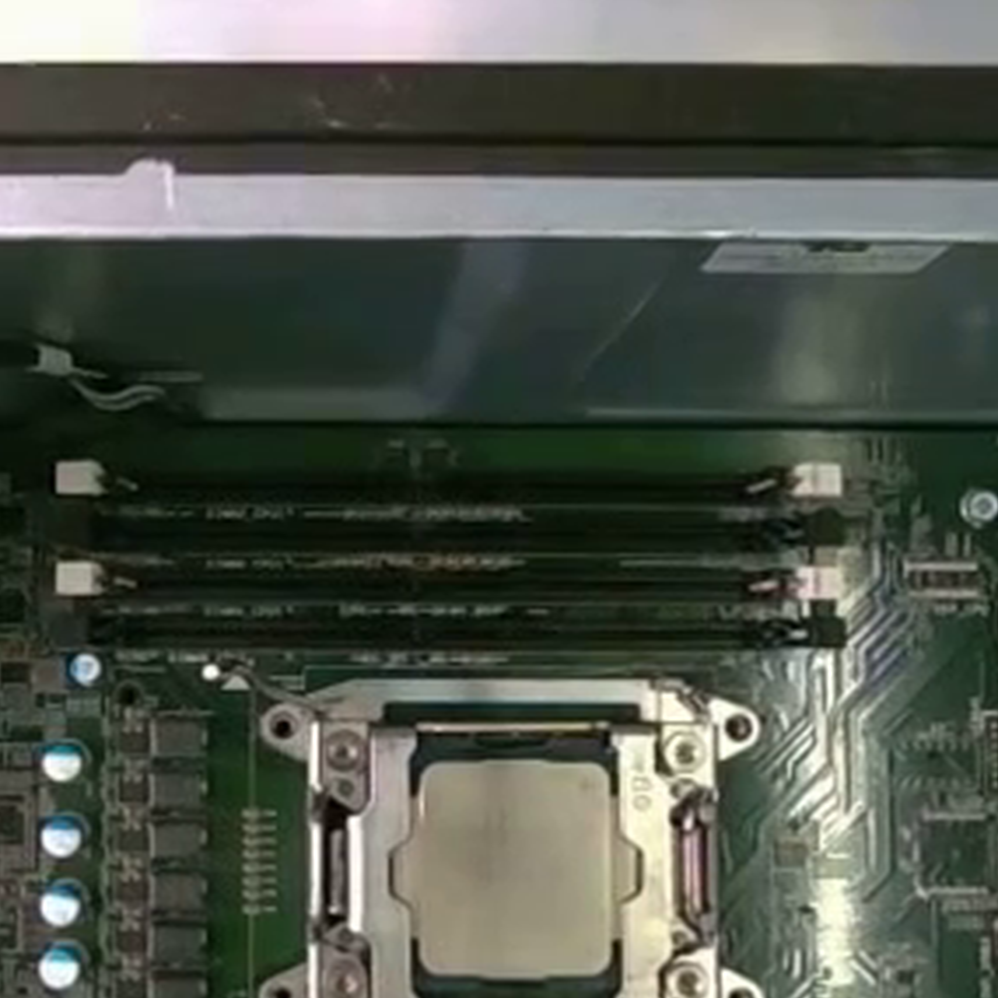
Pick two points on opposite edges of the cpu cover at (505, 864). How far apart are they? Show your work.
Actual size: about 8.2 cm
Opposite edges: (309, 864), (716, 864)
Apparent size = 716 - 309 = 407 px
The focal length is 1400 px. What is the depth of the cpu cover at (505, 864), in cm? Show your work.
Depth = focal length * actual size / apparent size = 1400 * 8.2 / 407 = 28.2 cm
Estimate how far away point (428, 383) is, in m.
0.256
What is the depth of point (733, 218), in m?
0.144
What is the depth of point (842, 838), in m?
0.287
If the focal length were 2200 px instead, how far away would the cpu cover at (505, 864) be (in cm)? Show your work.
Depth = focal length * actual size / apparent size = 2200 * 8.2 / 407 = 44.3 cm
